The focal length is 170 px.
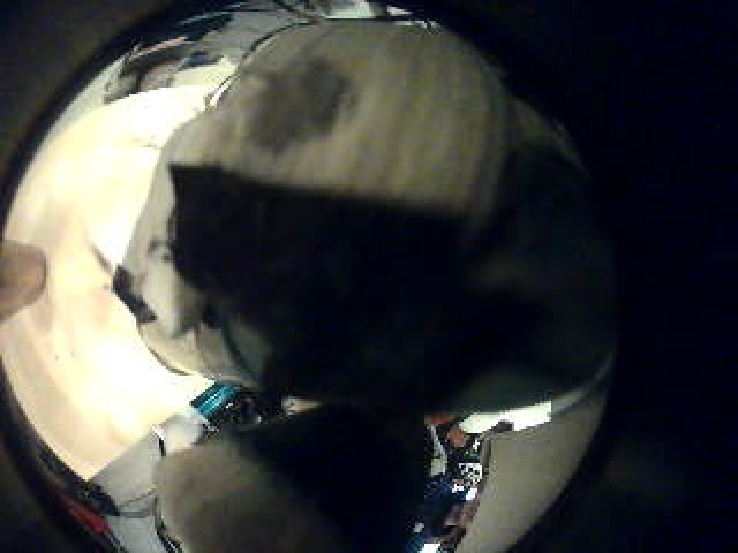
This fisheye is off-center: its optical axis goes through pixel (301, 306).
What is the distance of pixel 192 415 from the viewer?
0.369 metres

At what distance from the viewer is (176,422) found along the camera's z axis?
0.314m

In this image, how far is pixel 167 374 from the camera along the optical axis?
0.296 metres

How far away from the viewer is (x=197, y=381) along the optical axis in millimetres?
350

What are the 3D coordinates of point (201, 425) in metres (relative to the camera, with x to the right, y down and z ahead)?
(-0.300, 0.347, 0.392)

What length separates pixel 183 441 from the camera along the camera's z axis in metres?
0.267

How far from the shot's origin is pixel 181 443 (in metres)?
0.263

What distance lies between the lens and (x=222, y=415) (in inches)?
18.25

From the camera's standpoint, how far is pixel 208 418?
42.1cm

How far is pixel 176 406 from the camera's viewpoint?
0.310 m
